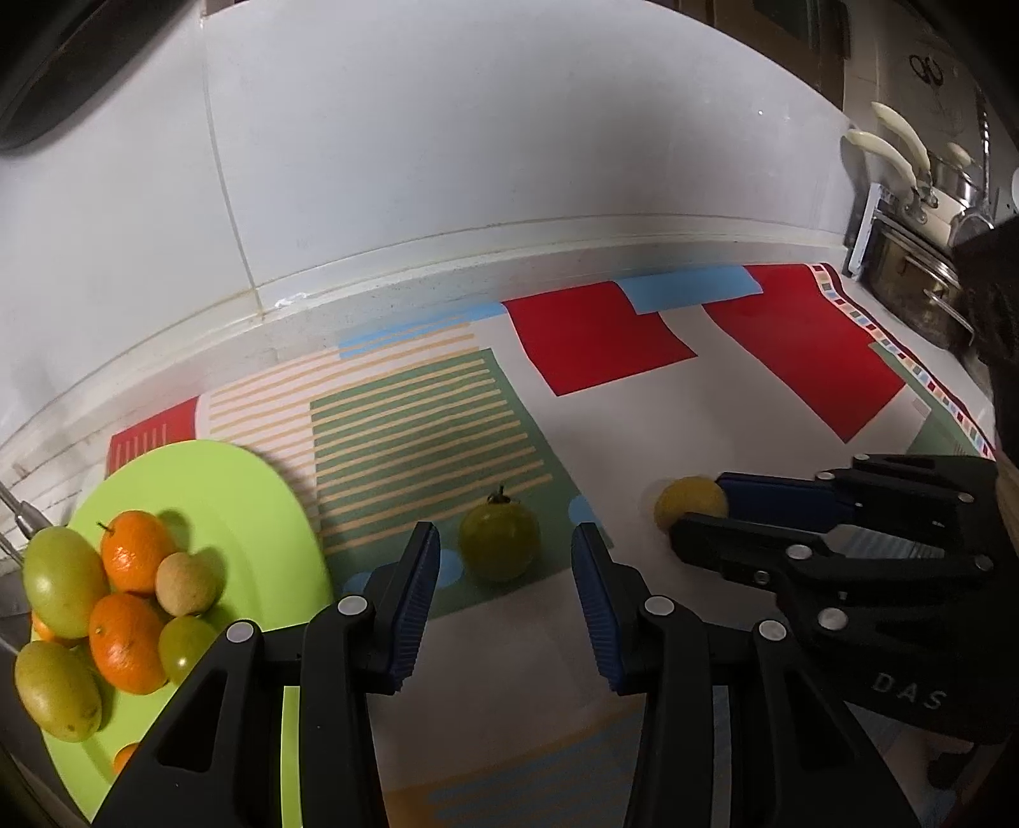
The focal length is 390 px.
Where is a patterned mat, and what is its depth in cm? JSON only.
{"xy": [637, 446], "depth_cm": 17.5}
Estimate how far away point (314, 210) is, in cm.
17.5
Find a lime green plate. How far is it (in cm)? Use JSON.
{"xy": [211, 497], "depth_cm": 14.0}
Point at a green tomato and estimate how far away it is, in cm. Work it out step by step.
Location: (500, 542)
Opposite edges: (466, 572), (528, 509)
Apparent size = √((528 - 466)² + (572 - 509)²) = 88 px
Real size ≈ 3.0 cm
Distance = focal length × real size / apparent size = 390 × 3.0 / 88 = 13.3 cm
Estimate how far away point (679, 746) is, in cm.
4.0
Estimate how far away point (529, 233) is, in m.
0.24
